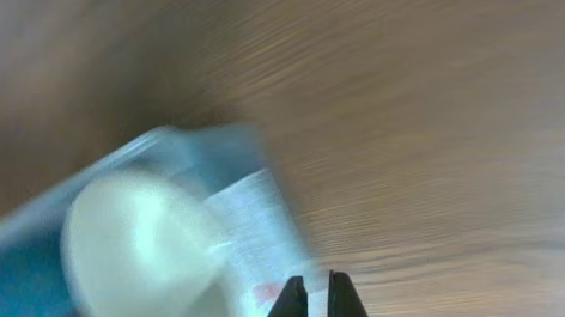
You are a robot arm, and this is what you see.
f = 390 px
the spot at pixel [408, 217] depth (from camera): 27.7 cm
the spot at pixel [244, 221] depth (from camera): 32.2 cm
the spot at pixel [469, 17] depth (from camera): 22.7 cm
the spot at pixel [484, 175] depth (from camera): 24.6 cm
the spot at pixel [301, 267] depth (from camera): 32.6 cm
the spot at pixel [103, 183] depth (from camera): 28.4 cm
